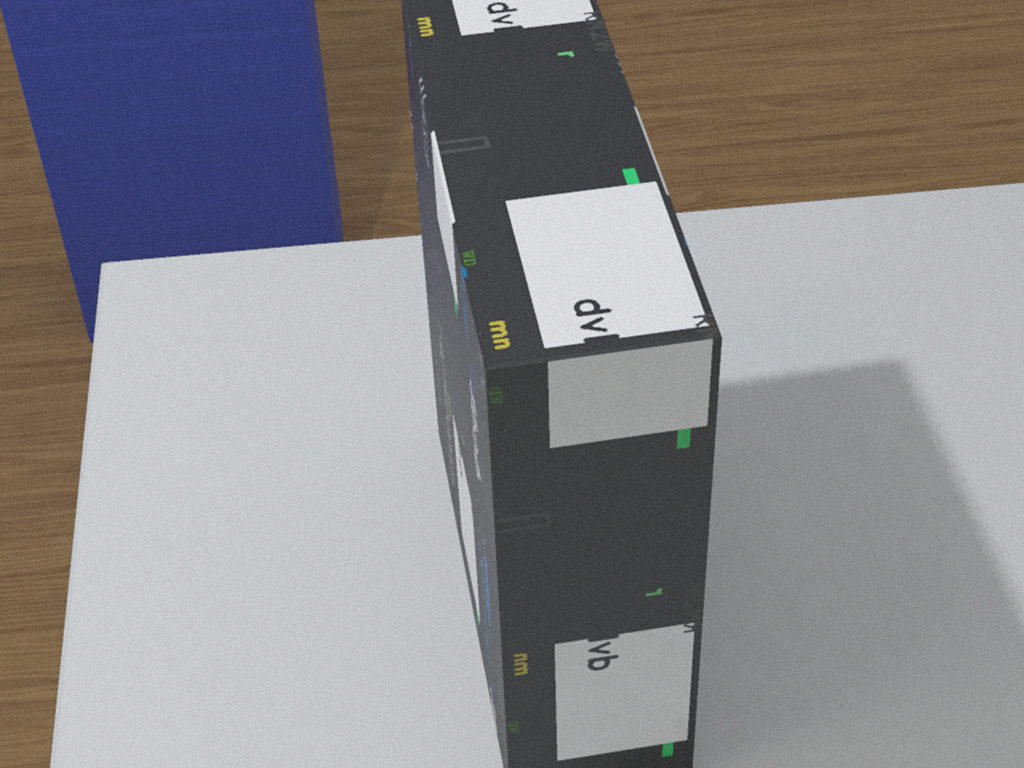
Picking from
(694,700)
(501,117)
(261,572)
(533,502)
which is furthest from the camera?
(261,572)

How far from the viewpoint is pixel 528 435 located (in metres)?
0.45

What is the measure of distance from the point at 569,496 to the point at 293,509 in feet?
0.69

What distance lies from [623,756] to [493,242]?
18.1cm

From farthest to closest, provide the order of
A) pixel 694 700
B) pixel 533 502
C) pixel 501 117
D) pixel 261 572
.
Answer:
pixel 261 572 > pixel 694 700 > pixel 501 117 > pixel 533 502

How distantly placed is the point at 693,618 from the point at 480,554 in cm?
6.9

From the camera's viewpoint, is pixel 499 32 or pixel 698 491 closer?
pixel 698 491

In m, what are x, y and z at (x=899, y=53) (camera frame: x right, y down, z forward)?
(0.518, -0.442, 2.391)

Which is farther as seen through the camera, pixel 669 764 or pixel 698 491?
pixel 669 764

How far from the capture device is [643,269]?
0.45m

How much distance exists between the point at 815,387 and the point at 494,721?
0.20 m

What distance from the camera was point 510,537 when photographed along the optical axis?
0.47 m

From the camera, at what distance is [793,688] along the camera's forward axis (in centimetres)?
58.9

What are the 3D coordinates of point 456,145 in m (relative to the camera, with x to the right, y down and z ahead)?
(-0.015, -0.066, 0.492)

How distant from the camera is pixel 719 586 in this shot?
0.62 metres

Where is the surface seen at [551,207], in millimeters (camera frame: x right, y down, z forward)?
(10, -46, 471)

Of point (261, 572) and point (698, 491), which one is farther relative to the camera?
point (261, 572)

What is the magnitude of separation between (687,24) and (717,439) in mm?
1865

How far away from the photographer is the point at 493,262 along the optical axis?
0.46 m

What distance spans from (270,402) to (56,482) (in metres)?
1.25

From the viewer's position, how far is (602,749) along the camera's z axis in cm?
54.7

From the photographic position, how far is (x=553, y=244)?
1.509ft

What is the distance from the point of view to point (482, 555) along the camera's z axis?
20.81 inches
